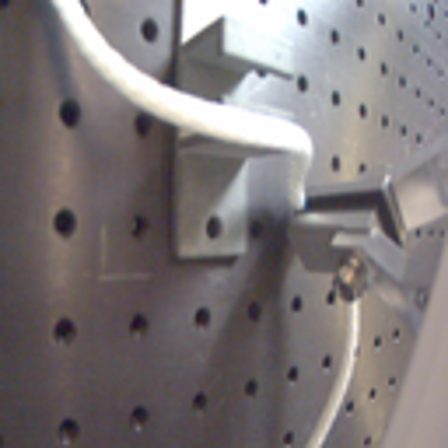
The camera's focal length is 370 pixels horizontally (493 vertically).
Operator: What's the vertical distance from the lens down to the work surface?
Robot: It's 11.0 centimeters up.
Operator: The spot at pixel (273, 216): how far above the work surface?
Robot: Its height is 0.0 centimeters.
